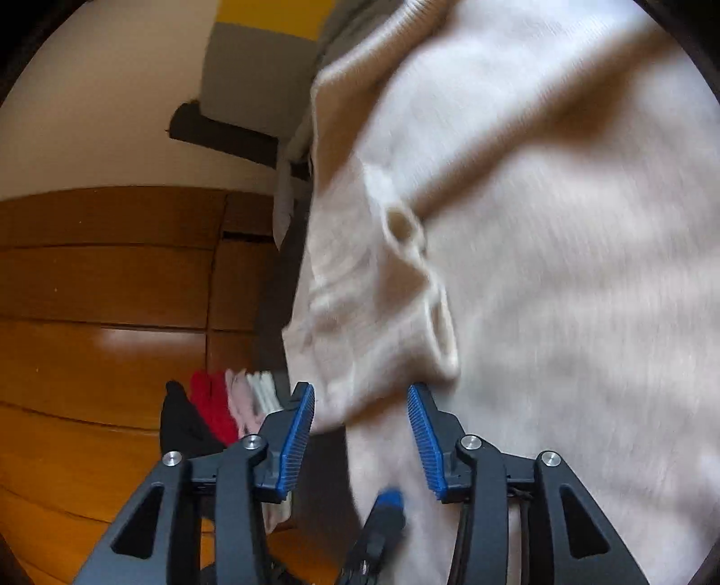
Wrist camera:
Question: Which is the more distant of the spot at [513, 495] and the cuff at [439, 333]?
Answer: the cuff at [439, 333]

Question: Is it the case that the spot at [310, 126] lies farther from the camera than the spot at [289, 145]? Yes or no?
Answer: no

Question: How much further from the lens than the spot at [192, 471] is the spot at [177, 167] (inches)?
Answer: 35.3 inches

Question: Roughly how far is the cuff at [439, 333] from the spot at [513, 495] in the actual scene (inches)?
Answer: 2.9 inches

Question: Check whether the distance from the camera to the spot at [208, 198] exceeds 30 inches. Yes or no?
Answer: yes

Question: Say the depth of the spot at [379, 442]. (Unit: inches)
Answer: 6.3 inches

Question: How far is it from the spot at [208, 198] over to the spot at [192, 471] (inches)?
Answer: 54.9 inches

